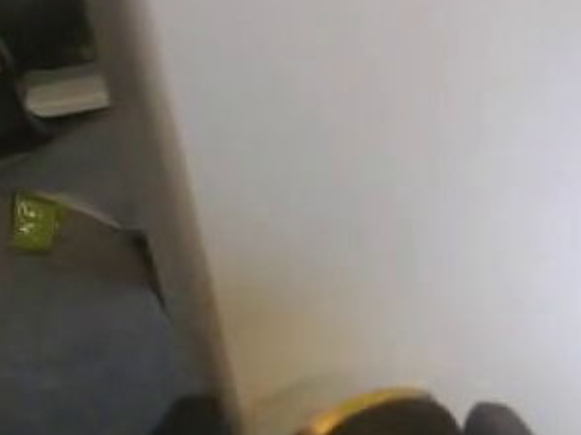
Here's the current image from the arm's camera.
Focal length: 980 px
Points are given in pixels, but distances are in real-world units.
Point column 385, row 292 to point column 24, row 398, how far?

approx 82.1 centimetres

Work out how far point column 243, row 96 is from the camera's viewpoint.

It's 9.7 centimetres away.

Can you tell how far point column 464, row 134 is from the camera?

That's 11.1 centimetres.

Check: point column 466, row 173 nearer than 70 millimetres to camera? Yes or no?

no

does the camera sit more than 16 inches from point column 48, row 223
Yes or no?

yes

